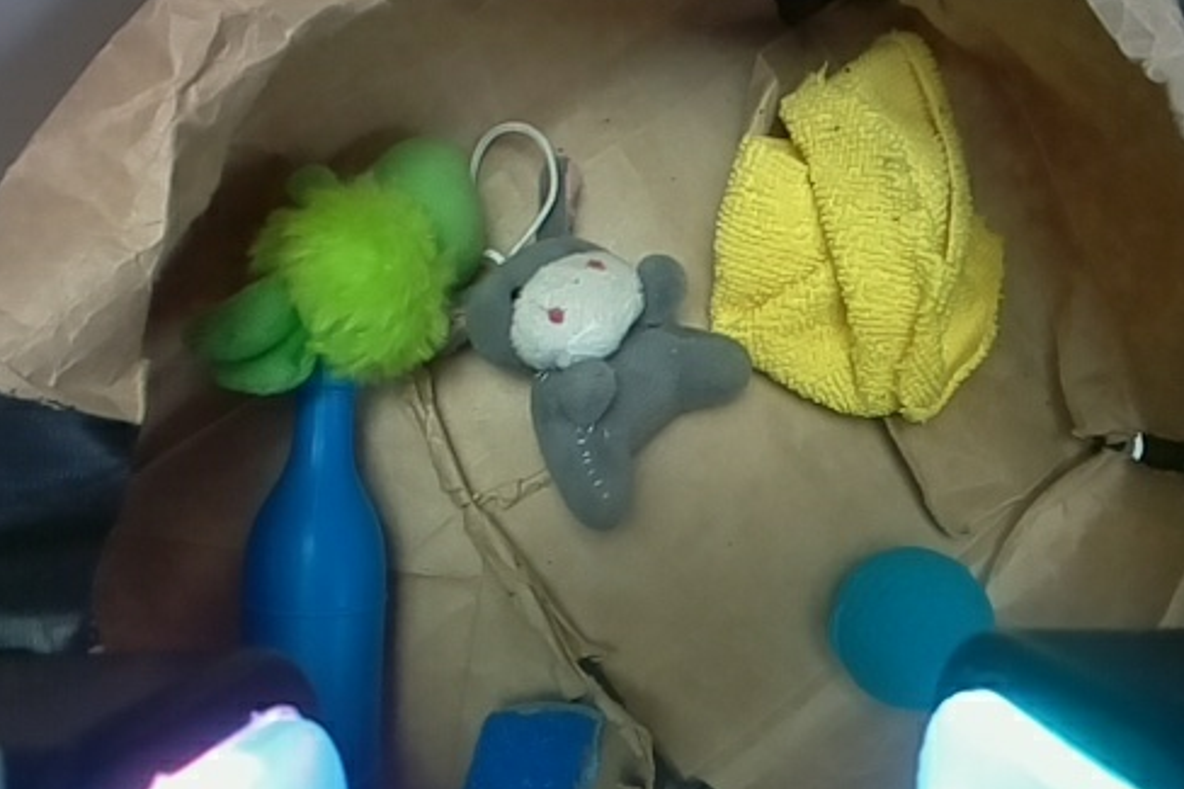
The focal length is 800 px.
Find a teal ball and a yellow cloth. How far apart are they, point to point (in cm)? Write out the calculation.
Teal ball: at (908, 617), depth ≈ 19.1 cm
Yellow cloth: at (864, 253), depth ≈ 18.4 cm
Gap across the image ≈ 8.7 cm
Depth gap = 19.1 − 18.4 = 0.7 cm
Distance = √(gap across the image² + depth gap²) = √(8.7² + 0.7²) = 8.7 cm
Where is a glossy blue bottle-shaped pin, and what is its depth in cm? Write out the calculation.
Pixel: (319, 566)
Opposite edges: (243, 603), (389, 603)
Span in pixels = 389 − 243 = 146 px
Real span ≈ 3.2 cm
Distance = focal length × real span / span in pixels = 800 × 3.2 / 146 = 17.5 cm
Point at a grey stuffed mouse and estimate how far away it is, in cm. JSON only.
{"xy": [583, 350], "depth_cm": 17.5}
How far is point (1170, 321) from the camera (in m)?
0.182
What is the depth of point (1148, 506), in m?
0.200
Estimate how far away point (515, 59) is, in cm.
20.4
